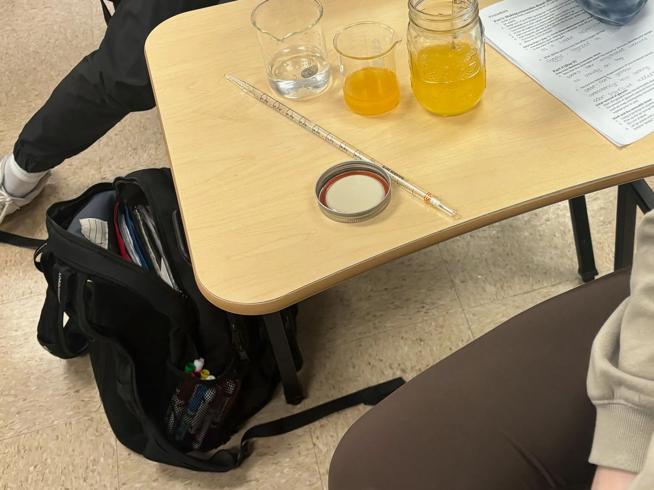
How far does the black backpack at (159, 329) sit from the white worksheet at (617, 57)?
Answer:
~0.67 m
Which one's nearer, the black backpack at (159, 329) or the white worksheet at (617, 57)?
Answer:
Looks like the white worksheet.
